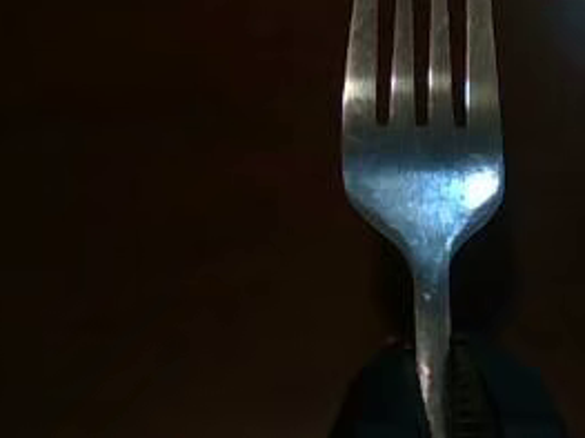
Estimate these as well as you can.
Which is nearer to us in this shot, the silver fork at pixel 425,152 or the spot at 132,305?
the silver fork at pixel 425,152
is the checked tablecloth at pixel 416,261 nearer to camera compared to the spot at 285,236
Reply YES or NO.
This photo doesn't show any checked tablecloth.
